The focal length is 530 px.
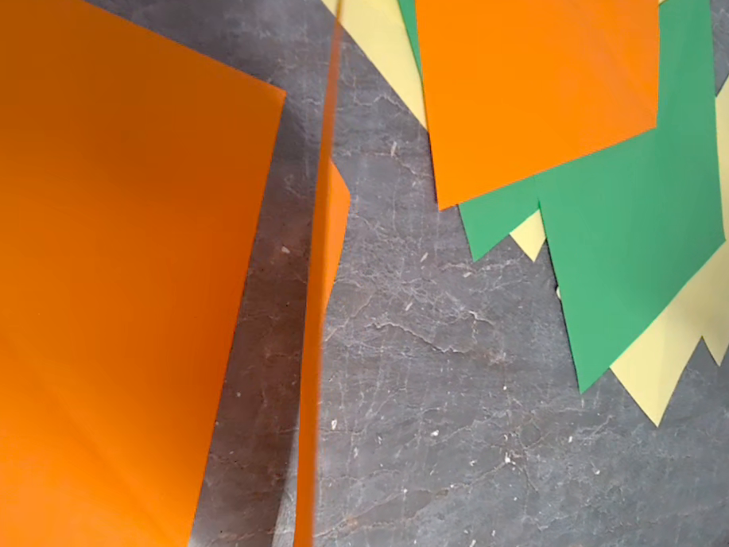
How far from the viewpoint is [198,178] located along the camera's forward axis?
0.201m

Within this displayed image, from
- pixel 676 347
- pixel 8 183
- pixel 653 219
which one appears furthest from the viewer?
pixel 676 347

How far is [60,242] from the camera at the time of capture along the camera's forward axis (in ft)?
0.573

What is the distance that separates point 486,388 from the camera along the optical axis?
32.1cm

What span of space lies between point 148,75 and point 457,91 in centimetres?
14.8

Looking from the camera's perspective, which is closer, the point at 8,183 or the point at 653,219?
the point at 8,183

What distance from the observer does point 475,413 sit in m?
0.319

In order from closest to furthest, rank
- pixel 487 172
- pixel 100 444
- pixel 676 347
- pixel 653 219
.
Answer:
pixel 100 444 → pixel 487 172 → pixel 653 219 → pixel 676 347

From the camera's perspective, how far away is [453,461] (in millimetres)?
313

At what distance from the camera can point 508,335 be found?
325mm

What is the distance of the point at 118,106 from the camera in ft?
0.594

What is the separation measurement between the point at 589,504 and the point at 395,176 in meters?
0.299

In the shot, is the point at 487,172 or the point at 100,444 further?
the point at 487,172

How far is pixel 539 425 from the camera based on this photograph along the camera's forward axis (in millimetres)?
358

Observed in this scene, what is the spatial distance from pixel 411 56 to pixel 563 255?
6.16 inches

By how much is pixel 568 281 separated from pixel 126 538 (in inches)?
11.15

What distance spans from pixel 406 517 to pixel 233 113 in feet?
0.729

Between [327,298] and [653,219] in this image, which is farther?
[653,219]

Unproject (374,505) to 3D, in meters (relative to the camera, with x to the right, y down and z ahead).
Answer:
(0.004, 0.117, 0.281)

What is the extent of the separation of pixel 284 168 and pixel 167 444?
0.384 ft

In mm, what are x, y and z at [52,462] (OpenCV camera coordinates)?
(-116, 65, 181)

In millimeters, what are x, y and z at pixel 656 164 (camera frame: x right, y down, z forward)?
(192, -66, 387)

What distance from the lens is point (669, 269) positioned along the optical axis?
42.0 cm
